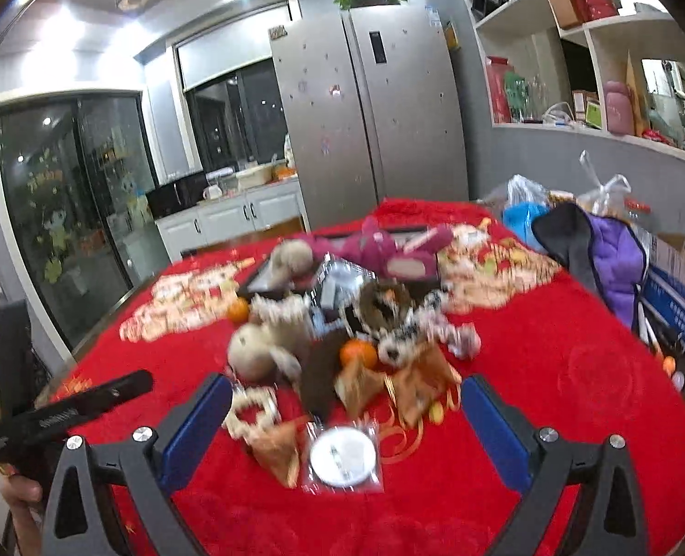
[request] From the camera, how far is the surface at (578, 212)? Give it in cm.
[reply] approximately 32.6 centimeters
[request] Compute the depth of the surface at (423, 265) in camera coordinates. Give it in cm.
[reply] approximately 39.8 centimeters
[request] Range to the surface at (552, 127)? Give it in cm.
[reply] approximately 62.2 centimeters
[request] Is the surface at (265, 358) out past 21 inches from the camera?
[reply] nope
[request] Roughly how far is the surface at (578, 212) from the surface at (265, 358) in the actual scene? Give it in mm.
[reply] approximately 496 millimeters
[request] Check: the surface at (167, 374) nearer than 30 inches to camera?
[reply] yep
